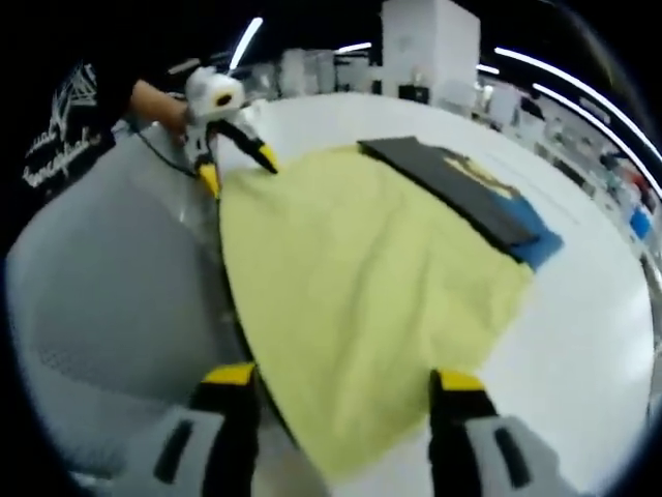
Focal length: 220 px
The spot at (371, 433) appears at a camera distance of 3.7 inches.
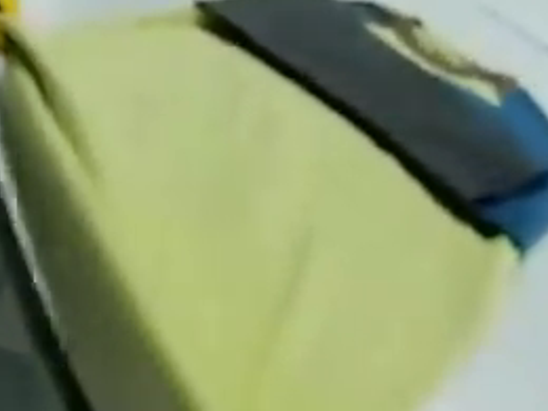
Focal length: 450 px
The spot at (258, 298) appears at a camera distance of 6.3 inches.
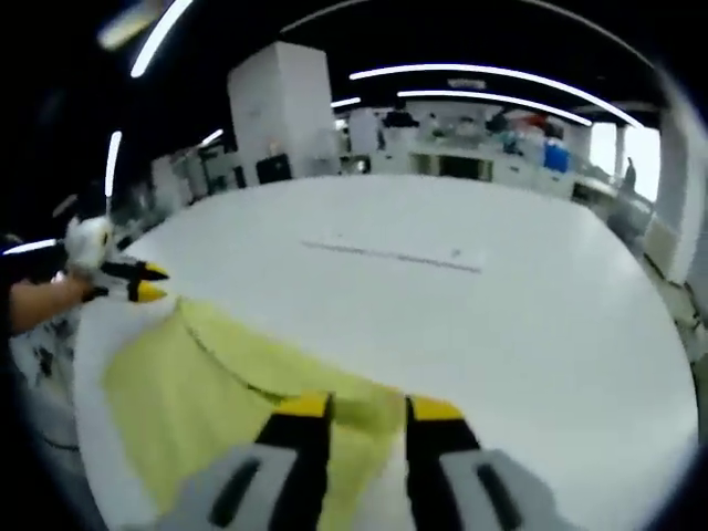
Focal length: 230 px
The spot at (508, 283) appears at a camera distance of 9.8 inches.
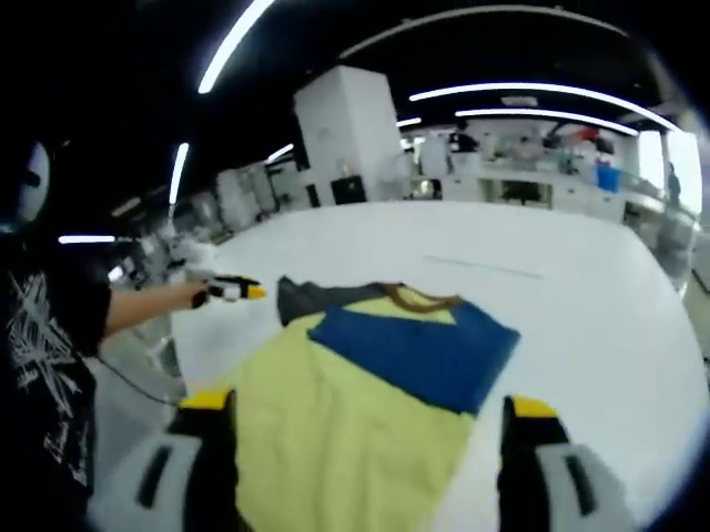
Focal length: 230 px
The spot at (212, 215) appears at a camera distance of 171.3 inches.
